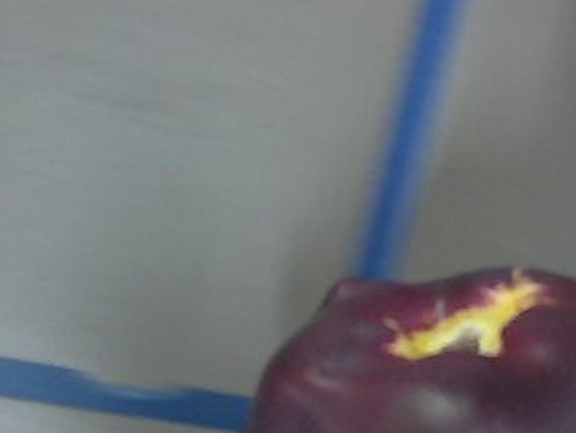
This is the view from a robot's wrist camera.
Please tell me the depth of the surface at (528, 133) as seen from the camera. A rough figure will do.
8in

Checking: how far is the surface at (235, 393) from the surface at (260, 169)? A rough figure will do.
2in

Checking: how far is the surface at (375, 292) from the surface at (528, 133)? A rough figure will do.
3in

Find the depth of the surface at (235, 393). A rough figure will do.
9in

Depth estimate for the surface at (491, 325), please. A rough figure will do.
6in

